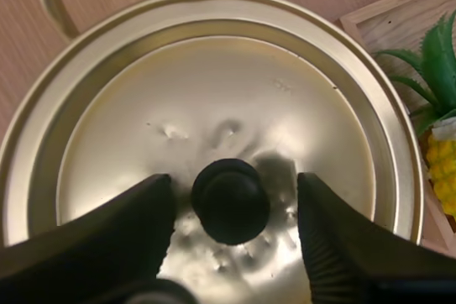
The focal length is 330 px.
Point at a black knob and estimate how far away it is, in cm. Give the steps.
Position in the image: (231, 201)
Edge pixels: (212, 162), (250, 239)
Span in pixels = √((250 − 212)² + (239 − 162)²) = 86 px
Actual span ≈ 2.9 cm
Distance = focal length × actual span / span in pixels = 330 × 2.9 / 86 = 11.1 cm
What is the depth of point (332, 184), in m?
0.142
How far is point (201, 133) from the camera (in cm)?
13.3
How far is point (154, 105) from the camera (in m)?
0.133
